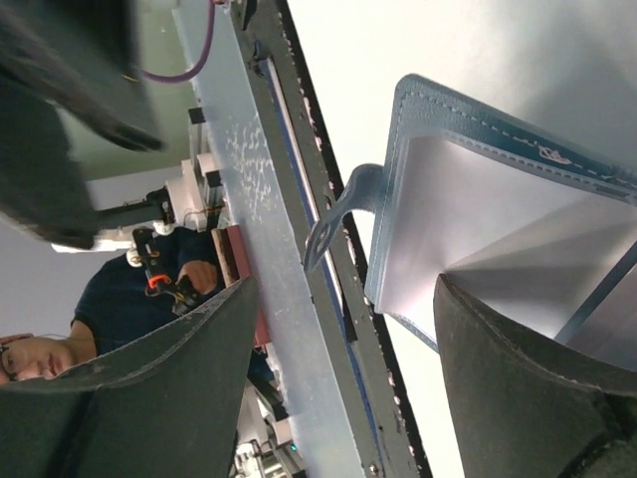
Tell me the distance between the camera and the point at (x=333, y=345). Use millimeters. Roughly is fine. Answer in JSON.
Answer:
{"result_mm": 364}
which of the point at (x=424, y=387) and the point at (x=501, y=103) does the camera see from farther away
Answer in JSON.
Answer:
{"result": "point at (x=424, y=387)"}
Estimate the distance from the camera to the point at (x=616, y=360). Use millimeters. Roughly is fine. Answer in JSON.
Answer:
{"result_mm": 98}
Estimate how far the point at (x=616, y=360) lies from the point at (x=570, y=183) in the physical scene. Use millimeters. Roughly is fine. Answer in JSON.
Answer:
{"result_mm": 45}
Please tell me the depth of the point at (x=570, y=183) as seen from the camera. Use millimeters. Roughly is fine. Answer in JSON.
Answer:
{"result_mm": 93}
